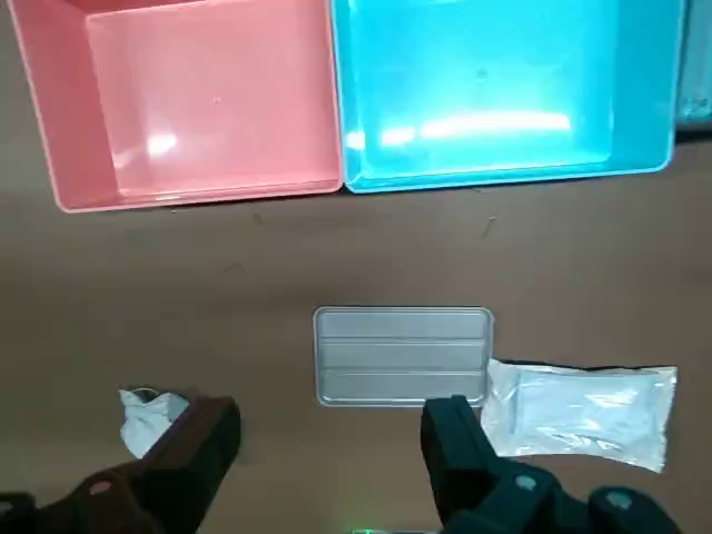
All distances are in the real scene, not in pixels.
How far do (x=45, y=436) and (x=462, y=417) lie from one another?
0.78 metres

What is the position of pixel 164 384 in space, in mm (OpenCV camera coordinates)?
(-287, 166, 629)

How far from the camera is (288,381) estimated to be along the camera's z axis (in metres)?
0.61

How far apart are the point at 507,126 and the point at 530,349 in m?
0.29

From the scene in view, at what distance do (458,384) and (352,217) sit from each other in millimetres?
271

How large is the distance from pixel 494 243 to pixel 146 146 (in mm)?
465

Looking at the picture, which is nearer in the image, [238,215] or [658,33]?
[658,33]

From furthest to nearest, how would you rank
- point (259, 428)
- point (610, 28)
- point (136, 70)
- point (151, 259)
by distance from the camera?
1. point (259, 428)
2. point (151, 259)
3. point (136, 70)
4. point (610, 28)

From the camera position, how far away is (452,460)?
10.2 cm

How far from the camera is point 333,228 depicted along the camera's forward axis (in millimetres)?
559

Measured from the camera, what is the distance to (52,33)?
0.48 meters

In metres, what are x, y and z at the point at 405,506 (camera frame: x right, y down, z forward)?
(0.069, 0.354, 0.644)

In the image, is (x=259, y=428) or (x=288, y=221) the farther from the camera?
(x=259, y=428)

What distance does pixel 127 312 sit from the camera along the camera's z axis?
608 mm

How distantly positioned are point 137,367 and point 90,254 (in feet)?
0.57

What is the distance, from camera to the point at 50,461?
676 millimetres

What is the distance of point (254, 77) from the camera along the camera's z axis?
0.52 metres

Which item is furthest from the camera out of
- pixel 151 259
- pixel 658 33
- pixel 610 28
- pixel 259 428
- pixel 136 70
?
pixel 259 428

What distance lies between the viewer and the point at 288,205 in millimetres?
556

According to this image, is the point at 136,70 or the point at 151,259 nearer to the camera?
the point at 136,70

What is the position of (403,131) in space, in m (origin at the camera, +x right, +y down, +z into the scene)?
(0.054, -0.171, 0.525)

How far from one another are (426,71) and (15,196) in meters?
0.57

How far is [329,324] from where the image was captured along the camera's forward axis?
58.6 cm
